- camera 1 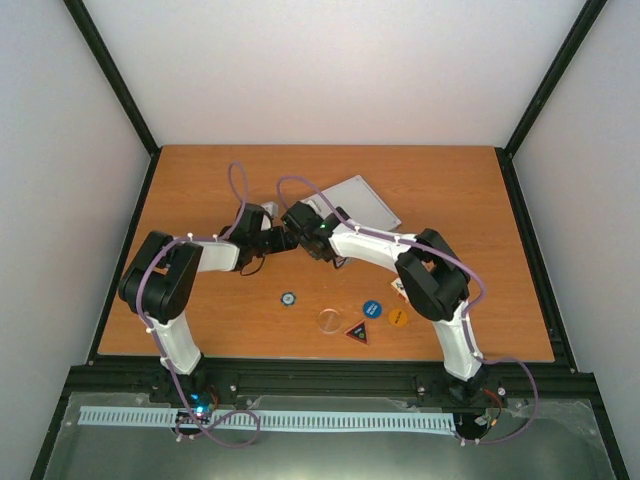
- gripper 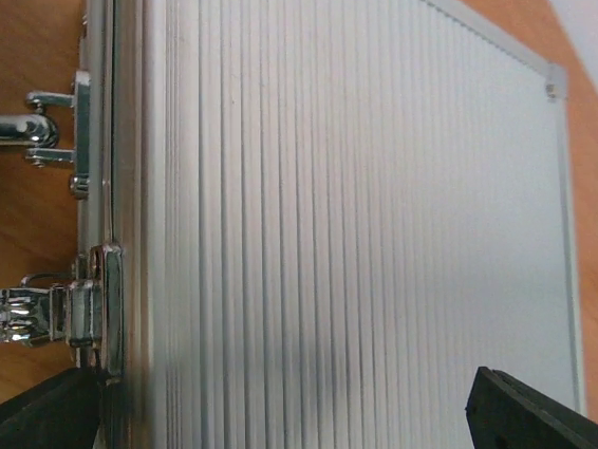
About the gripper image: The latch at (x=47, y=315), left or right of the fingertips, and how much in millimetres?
left 57 millimeters
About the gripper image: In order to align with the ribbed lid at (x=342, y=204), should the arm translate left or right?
right
